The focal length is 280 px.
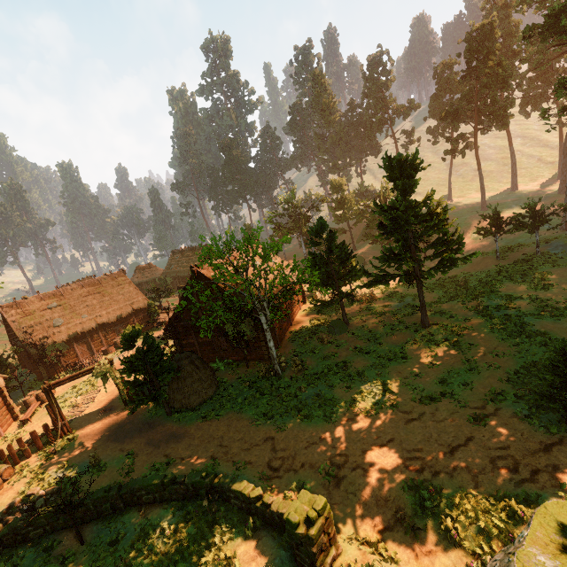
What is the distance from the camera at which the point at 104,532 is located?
11477 mm

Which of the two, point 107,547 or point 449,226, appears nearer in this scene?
point 107,547

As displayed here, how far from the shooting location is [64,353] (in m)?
29.2

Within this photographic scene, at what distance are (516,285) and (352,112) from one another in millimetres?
55863

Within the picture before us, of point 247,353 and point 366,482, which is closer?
point 366,482

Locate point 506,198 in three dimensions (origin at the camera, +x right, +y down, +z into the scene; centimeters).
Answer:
(3527, -1339, 4488)

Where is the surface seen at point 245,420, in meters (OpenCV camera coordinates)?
(-2.11, 7.67, 15.89)

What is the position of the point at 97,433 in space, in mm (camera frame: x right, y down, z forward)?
(-11615, 9352, 17656)

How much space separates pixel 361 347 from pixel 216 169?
72.3 metres

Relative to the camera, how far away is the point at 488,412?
12227 millimetres

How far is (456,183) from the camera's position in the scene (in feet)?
208

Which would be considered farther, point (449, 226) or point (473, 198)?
point (473, 198)

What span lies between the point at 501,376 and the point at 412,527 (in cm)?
861

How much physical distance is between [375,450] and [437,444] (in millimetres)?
2499

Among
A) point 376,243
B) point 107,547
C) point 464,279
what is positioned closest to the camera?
point 107,547

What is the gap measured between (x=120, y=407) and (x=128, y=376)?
6317mm

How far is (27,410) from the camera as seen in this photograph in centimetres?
2128

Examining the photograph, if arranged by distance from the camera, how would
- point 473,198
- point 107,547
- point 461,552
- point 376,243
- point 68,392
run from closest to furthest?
point 461,552, point 107,547, point 68,392, point 376,243, point 473,198

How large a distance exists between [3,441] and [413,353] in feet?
90.1

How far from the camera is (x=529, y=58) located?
38.0 m

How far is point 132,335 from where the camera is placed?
15656 mm

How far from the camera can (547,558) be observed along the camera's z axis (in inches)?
185

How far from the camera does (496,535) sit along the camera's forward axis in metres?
8.36
